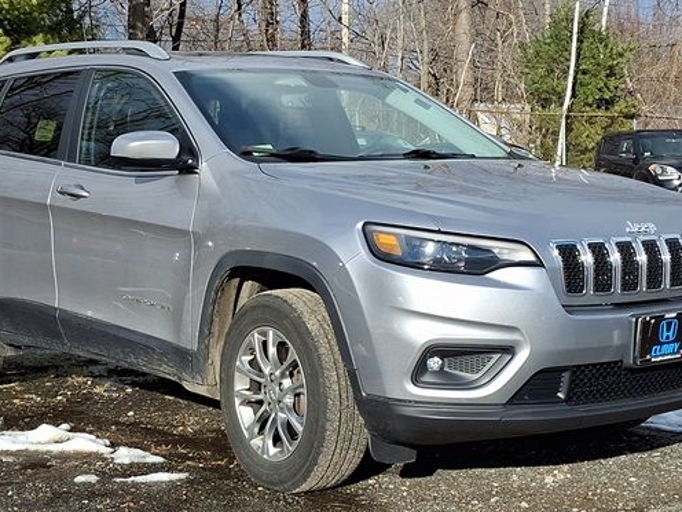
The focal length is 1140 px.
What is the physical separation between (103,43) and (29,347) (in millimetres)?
1630

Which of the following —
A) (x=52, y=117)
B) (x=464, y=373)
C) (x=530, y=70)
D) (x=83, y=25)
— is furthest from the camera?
(x=530, y=70)

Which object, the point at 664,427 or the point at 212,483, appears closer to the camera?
the point at 212,483

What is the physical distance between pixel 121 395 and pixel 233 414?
70.6 inches

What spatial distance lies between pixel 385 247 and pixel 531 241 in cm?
50

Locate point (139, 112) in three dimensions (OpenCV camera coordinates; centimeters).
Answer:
(-93, -66, 522)

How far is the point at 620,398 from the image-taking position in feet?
13.5

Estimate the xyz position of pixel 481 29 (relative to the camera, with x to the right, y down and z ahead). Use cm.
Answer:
(490, -787, 3976)

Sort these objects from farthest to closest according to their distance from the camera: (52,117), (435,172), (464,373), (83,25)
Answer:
1. (83,25)
2. (52,117)
3. (435,172)
4. (464,373)

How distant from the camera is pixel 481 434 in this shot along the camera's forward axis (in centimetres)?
396

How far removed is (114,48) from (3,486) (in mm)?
2422

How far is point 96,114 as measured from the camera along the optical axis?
5.44 metres

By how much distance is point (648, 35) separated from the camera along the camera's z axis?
173ft

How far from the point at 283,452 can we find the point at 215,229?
0.92 metres

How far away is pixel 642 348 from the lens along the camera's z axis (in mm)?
4071

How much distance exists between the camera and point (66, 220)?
5.25 metres

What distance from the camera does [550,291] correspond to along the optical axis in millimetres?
3882

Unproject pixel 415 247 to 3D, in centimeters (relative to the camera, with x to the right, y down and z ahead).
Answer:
(26, -3, 389)

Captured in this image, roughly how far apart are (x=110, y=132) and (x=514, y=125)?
22.3 meters

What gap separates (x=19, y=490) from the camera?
14.5 ft

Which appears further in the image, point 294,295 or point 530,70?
point 530,70

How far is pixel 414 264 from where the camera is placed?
12.7 feet
